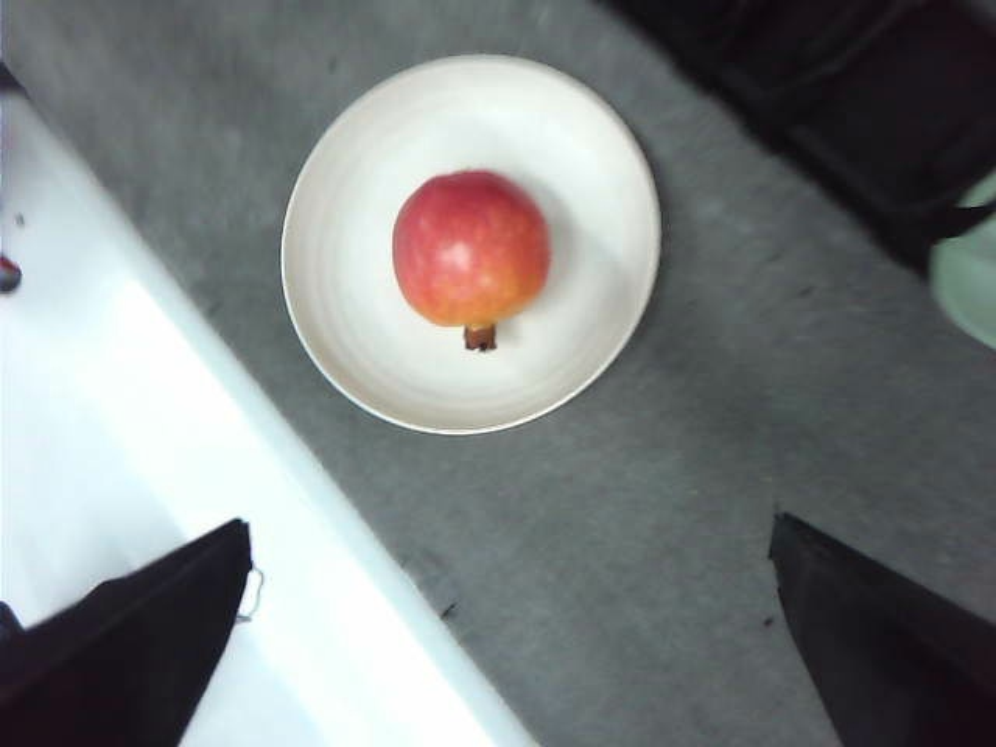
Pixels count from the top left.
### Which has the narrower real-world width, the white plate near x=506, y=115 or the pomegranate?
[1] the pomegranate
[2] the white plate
1

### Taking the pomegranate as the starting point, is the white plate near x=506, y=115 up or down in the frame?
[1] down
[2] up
2

